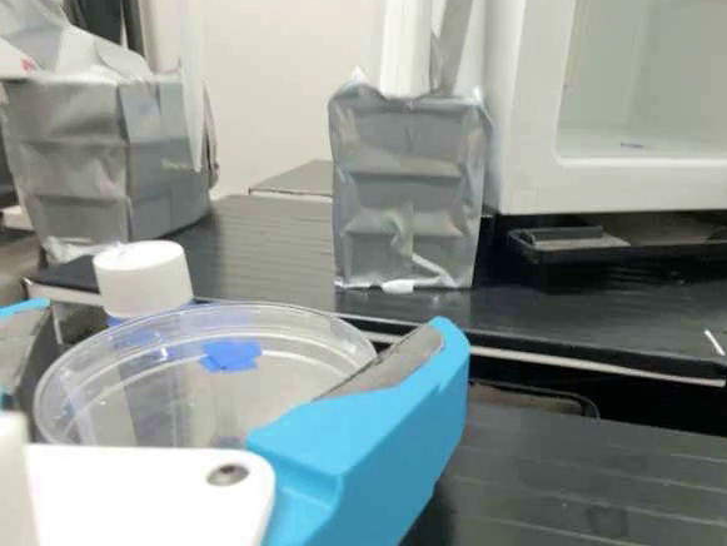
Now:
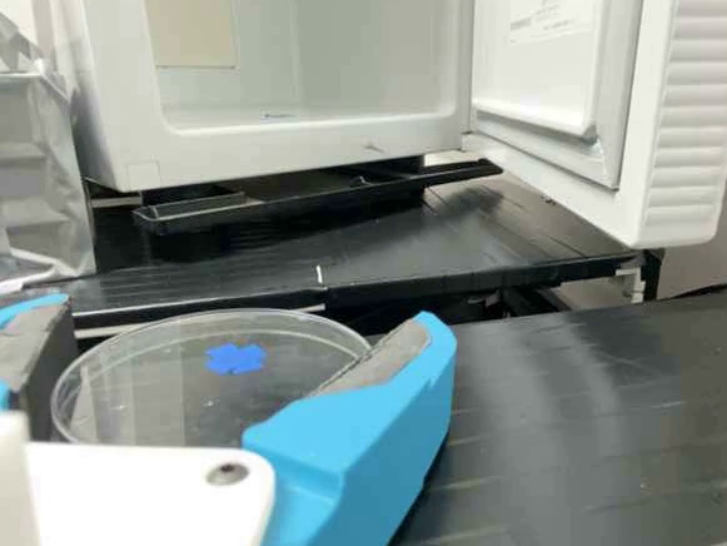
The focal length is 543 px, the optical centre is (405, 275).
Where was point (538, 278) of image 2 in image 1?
out of view
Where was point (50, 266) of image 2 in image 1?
[437, 274]
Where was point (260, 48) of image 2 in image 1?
[598, 69]
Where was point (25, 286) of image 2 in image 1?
[415, 288]
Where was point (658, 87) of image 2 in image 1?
out of view
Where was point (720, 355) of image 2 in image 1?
out of view
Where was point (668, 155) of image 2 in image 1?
out of view
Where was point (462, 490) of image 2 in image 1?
out of view
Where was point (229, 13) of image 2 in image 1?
[576, 33]
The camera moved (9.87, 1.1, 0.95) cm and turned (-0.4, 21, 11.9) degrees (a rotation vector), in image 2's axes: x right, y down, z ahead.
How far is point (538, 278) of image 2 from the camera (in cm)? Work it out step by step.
In image 1: out of view, so can't triangulate
Estimated depth ≈ 31.6 cm
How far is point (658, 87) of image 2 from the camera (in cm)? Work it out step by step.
In image 1: out of view, so can't triangulate
Estimated depth ≈ 21.0 cm
